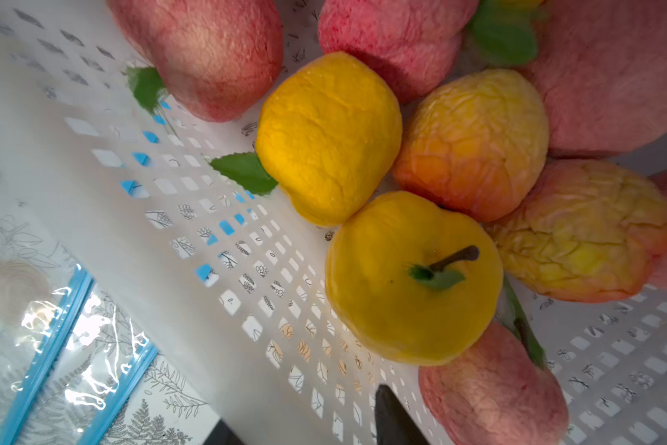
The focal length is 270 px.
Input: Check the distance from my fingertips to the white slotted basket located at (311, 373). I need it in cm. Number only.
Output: 1.6
